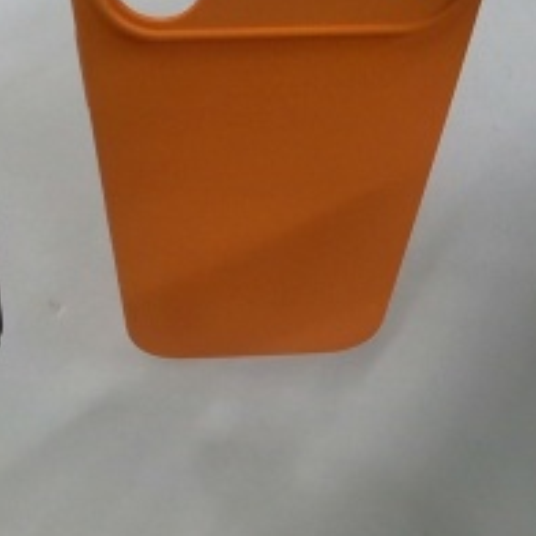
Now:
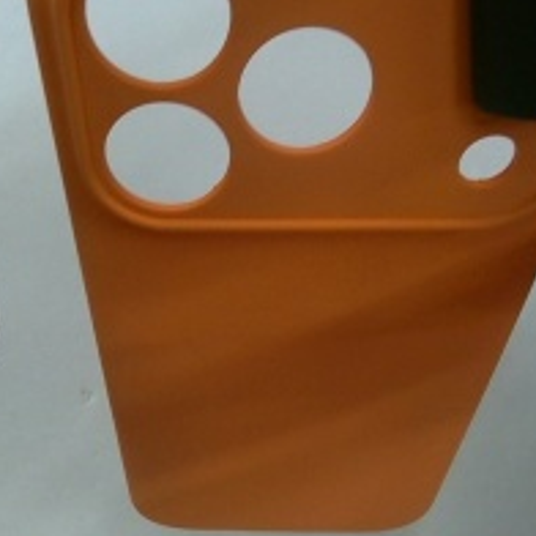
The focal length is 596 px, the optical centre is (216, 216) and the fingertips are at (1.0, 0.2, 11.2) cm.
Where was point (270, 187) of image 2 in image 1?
out of view
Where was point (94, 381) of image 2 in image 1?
[63, 290]
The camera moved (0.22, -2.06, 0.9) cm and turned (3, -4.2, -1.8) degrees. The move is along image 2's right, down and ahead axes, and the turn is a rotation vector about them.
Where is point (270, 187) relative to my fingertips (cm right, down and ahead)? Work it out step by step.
In image 1: out of view, so can't triangulate
Estimated depth ~ 7.1 cm
Right of the camera = (x - centre x) * depth / focal length = (270 - 216) * 7.1 / 596 = 0.6 cm
Down from the camera = (y - centre y) * depth / focal length = (187 - 216) * 7.1 / 596 = -0.3 cm
From the fingertips = (right, down, depth) - fingertips = (0.6, -0.3, 7.1) - (1.0, 0.2, 11.2) = (-0.4, -0.5, -4.1) cm
Would the fingertips close on that exact spot? maybe
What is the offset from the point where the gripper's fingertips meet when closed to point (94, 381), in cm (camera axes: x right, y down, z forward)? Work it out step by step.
In image 1: (63, 290)
Lens distortion: small
With the camera's turn undone = (63, 290) rotated by (-3, 4.2, 1.8) degrees = (105, 316)
Parallax in y = 316 - 381 = -65 px
Pixels from centre = 316 - 216 = 100 px
Depth = (focal length * move down - pixels from centre * move ahead) / parallax = (596 * (-2.06) - 100 * 0.9) / (-65) = (-1227.76 - 90) / (-65) = -1317.76 / (-65) = 20.3 cm
Right of the camera = (x - centre x) * depth / focal length = (94 - 216) * 20.3 / 596 = -4.2 cm
Down from the camera = (y - centre y) * depth / focal length = (381 - 216) * 20.3 / 596 = 5.6 cm
From the fingertips = (right, down, depth) - fingertips = (-4.2, 5.6, 20.3) - (1.0, 0.2, 11.2) = (-5.2, 5.4, 9.1) cm
Would the fingertips close on that exact spot? no
